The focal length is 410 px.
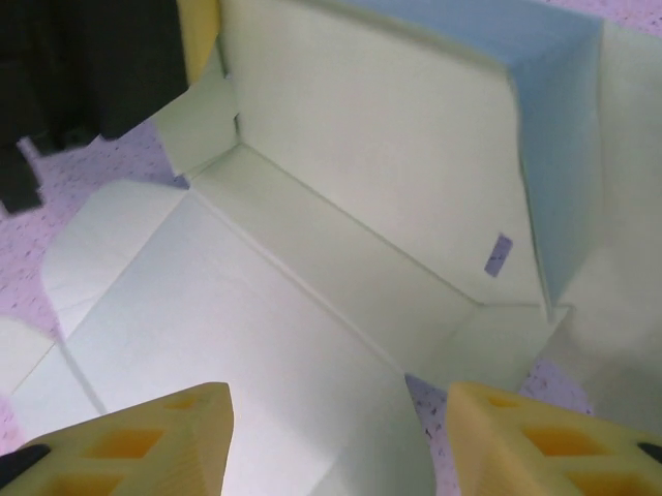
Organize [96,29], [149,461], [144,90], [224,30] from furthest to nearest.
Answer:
[224,30] → [144,90] → [96,29] → [149,461]

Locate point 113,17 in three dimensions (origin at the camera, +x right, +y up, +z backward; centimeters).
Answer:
(-6.6, 7.1, -12.1)

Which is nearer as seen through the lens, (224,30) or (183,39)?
(183,39)

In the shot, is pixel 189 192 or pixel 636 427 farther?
pixel 189 192

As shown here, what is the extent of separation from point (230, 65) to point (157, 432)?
157 mm

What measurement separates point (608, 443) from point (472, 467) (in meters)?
0.025

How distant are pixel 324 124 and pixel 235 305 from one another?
92 millimetres

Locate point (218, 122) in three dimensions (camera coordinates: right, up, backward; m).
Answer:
(-0.056, 0.064, -0.198)

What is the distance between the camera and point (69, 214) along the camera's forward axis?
0.277 m

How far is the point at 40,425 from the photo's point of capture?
215 millimetres

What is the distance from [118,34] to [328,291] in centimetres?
12.2

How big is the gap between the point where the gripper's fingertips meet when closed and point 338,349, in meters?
0.081

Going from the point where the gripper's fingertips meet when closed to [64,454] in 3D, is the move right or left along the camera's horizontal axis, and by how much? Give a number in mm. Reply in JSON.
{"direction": "left", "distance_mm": 43}

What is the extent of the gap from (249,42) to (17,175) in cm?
9.5

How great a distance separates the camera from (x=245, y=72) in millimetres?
173

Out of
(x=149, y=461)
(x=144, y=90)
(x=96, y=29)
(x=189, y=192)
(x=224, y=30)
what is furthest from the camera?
(x=189, y=192)

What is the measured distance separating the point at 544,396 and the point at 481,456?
0.133 meters

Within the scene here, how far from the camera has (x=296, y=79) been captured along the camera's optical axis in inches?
6.06

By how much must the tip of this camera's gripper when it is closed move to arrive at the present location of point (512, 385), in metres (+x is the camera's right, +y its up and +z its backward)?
(0.063, -0.014, -0.052)

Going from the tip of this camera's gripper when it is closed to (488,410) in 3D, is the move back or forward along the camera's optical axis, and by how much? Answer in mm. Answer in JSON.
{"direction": "back", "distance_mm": 18}

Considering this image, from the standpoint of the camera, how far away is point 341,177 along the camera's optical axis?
0.578 ft

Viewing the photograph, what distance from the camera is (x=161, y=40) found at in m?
0.134

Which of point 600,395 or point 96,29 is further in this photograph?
point 600,395

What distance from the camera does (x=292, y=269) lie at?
0.189 metres

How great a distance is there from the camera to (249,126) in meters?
0.201

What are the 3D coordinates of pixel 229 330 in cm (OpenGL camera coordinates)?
(-4.8, -3.6, -18.7)

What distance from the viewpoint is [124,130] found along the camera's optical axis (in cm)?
14.4
